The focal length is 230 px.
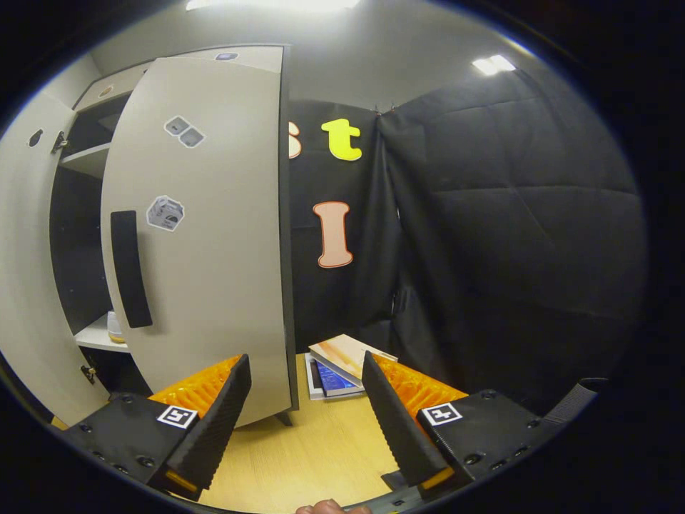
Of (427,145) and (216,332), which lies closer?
(216,332)

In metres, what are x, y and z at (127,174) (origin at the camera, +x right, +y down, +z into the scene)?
(-0.234, -0.111, 0.149)

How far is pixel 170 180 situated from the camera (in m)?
0.19

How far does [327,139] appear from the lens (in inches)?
35.40

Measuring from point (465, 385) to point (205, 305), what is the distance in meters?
1.00

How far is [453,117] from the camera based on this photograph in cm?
64.2

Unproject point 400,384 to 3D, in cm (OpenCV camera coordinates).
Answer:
(3.5, 7.7, 10.2)

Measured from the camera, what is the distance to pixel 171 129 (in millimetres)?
175

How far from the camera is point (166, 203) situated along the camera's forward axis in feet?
0.63

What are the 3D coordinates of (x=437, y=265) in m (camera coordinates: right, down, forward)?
(0.383, 0.035, 0.846)

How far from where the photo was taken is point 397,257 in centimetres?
103.9

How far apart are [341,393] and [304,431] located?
0.565 feet

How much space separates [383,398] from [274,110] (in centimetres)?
40.5

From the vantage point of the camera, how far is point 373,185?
1.03 m

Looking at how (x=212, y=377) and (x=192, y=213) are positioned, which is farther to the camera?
(x=192, y=213)

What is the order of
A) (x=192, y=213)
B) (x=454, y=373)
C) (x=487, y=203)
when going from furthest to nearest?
(x=454, y=373) > (x=487, y=203) > (x=192, y=213)

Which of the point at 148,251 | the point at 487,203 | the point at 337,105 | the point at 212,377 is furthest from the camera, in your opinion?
the point at 337,105

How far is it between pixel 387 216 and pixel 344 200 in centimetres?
23.2

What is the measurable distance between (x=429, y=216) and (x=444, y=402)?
2.836 feet

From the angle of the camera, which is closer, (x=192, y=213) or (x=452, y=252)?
(x=192, y=213)

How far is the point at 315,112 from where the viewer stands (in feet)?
2.88

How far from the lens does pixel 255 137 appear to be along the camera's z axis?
0.26 meters

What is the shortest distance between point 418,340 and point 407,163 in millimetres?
897
